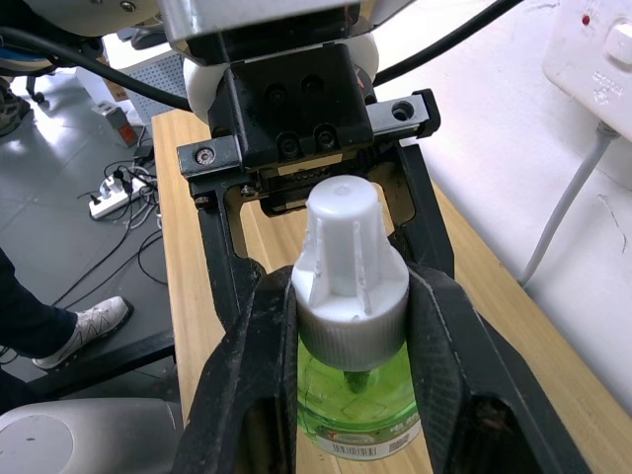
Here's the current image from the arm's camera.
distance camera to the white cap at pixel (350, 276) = 7.8 cm
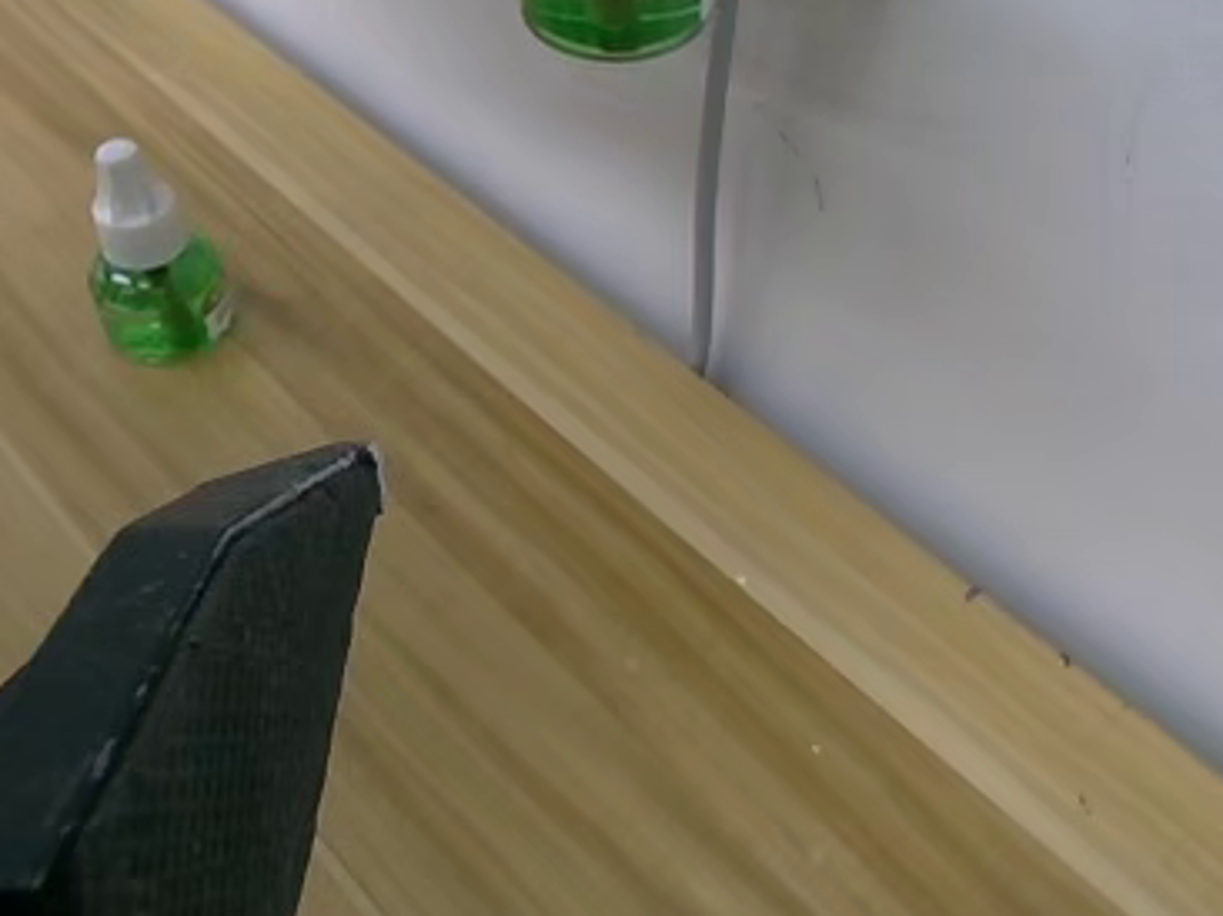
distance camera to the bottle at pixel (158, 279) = 48.4 cm
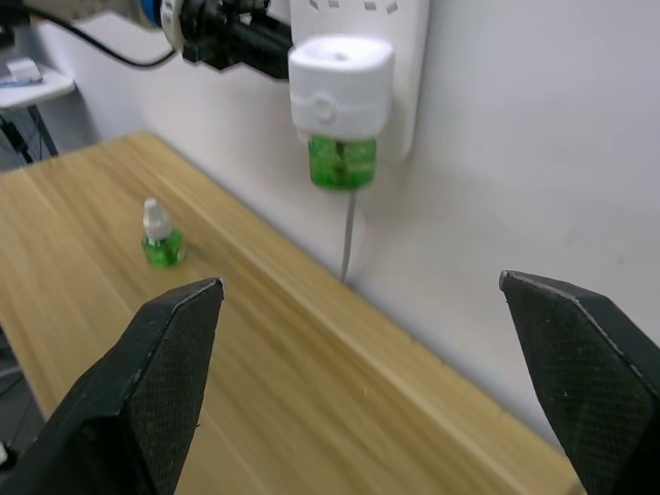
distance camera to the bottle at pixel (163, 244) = 49.0 cm
